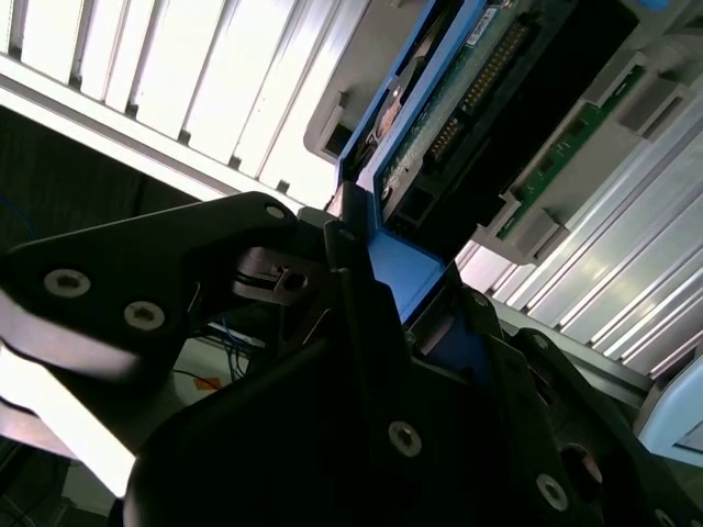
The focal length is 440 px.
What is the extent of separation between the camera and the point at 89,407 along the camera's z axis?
0.063 m

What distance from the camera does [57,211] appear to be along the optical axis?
1.254 meters

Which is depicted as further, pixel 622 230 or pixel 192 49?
pixel 622 230

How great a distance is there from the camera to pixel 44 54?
29.0 cm

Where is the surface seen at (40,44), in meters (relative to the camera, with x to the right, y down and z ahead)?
(-0.207, -0.144, 0.287)

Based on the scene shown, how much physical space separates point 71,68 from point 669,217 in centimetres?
45.5

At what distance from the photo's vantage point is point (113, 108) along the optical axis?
1.006ft

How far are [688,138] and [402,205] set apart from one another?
0.965ft

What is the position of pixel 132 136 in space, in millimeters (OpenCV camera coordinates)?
(-161, -92, 318)

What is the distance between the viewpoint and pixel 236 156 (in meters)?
0.325

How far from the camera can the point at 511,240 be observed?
34.1 centimetres

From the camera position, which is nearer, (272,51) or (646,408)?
(272,51)

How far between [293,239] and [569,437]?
7.9 cm

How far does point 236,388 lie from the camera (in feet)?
0.223

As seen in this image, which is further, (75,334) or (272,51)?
(272,51)

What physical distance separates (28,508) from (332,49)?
238.1 cm

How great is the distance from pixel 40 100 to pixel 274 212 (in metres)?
0.298

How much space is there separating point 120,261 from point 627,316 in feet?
1.408

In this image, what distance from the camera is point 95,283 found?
0.231 feet

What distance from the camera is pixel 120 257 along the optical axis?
78 mm

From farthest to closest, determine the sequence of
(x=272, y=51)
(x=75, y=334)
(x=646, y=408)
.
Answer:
(x=646, y=408)
(x=272, y=51)
(x=75, y=334)

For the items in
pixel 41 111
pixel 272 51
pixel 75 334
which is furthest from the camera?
pixel 41 111

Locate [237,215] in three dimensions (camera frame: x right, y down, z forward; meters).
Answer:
(-0.027, -0.011, 0.104)
